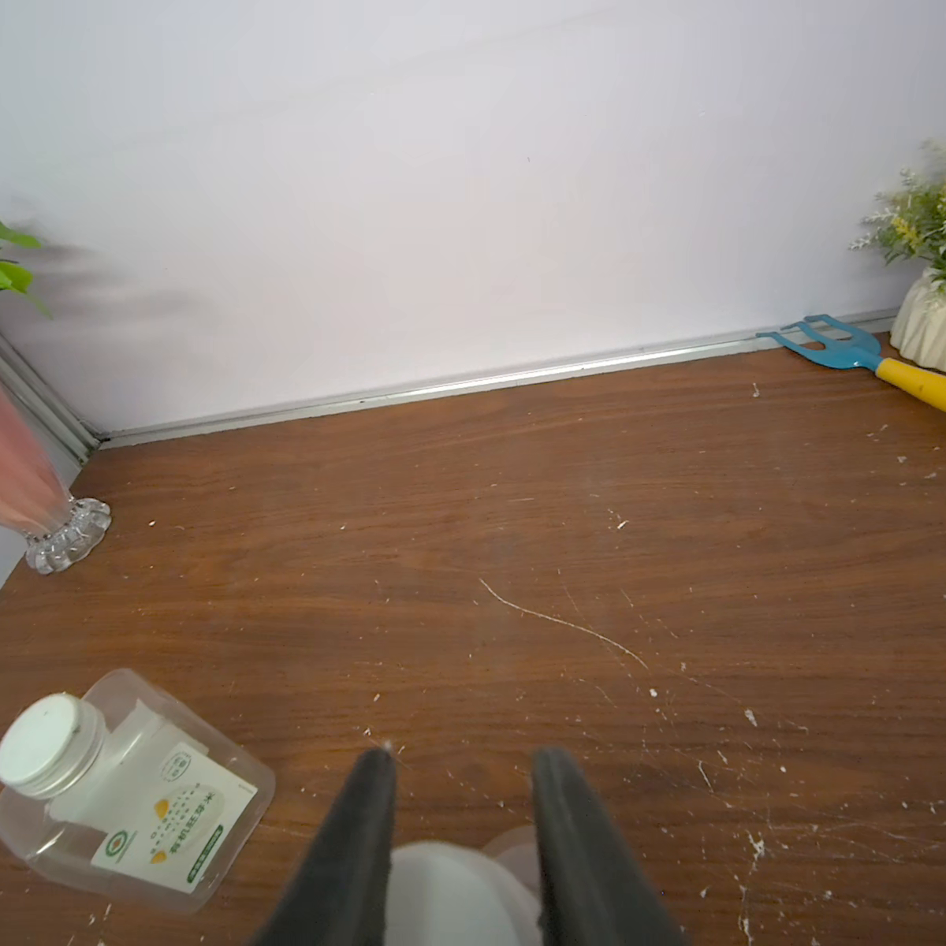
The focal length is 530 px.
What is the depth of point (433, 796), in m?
0.34
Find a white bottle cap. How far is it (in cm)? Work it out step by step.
Pixel: (54, 737)
Endpoints: (16, 720), (84, 771)
Apparent size = √((84 − 16)² + (771 − 720)²) = 85 px
True size ≈ 3.9 cm
Distance = focal length × true size / apparent size = 530 × 3.9 / 85 = 24.3 cm
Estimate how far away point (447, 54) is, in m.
0.44
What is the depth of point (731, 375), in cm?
53.2
